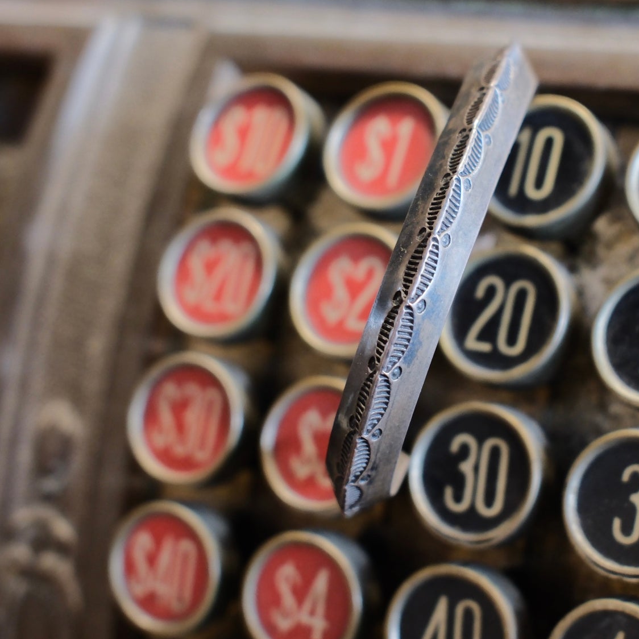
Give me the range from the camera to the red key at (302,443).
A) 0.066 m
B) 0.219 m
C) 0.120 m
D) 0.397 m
B
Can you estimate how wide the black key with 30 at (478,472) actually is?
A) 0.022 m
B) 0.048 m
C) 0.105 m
A
